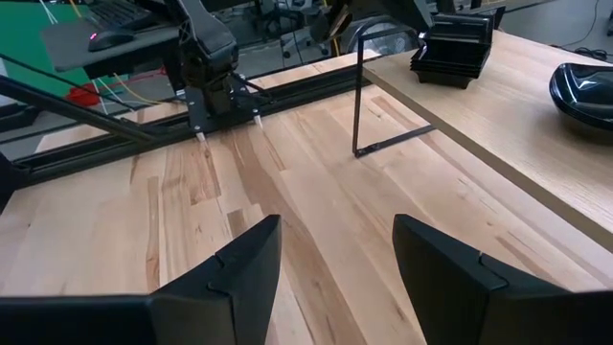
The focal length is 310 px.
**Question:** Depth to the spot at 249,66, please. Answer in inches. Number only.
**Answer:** 119.8

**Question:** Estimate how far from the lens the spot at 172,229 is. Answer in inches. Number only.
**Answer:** 15.6

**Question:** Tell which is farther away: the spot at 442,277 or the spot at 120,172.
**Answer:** spot at 120,172

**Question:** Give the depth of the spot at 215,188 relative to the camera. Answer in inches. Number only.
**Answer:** 17.7

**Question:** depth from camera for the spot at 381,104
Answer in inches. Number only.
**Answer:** 22.8

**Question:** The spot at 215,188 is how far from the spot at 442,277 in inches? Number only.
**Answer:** 16.3

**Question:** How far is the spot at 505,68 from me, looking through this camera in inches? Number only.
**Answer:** 12.5

